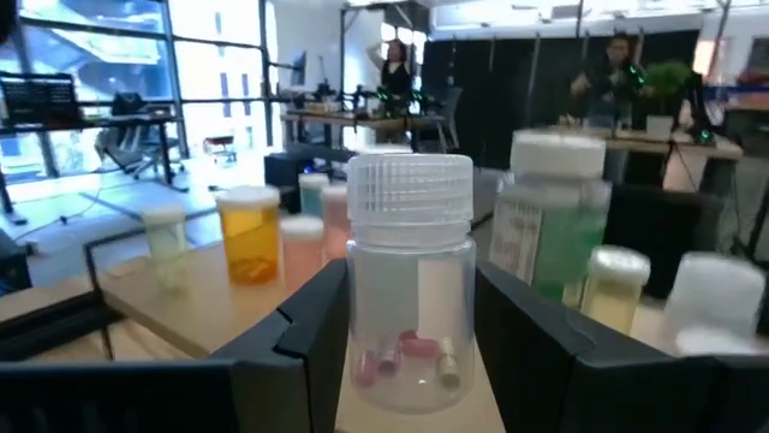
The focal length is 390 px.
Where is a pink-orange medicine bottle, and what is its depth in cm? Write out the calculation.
Position in the image: (300, 227)
Endpoints: (283, 254), (323, 251)
Span in pixels = sqrt((323 - 283)^2 + (254 - 251)^2) = 40 px
Actual span: about 2.4 cm
Distance from the camera = focal length * actual span / span in pixels = 390 * 2.4 / 40 = 23.4 cm
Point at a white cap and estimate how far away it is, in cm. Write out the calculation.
Position in the image: (556, 154)
Endpoints: (511, 152), (603, 156)
Span in pixels = sqrt((603 - 511)^2 + (156 - 152)^2) = 92 px
Actual span: about 4.8 cm
Distance from the camera = focal length * actual span / span in pixels = 390 * 4.8 / 92 = 20.3 cm
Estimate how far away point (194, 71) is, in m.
4.348
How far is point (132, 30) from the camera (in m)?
3.882
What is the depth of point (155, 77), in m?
4.106
